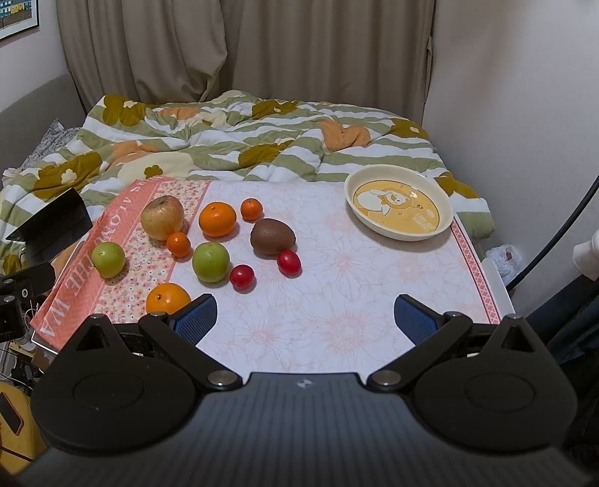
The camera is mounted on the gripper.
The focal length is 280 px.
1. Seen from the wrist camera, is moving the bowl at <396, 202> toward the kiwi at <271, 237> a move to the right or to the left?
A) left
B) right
A)
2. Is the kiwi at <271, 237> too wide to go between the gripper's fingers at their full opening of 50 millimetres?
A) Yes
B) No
A)
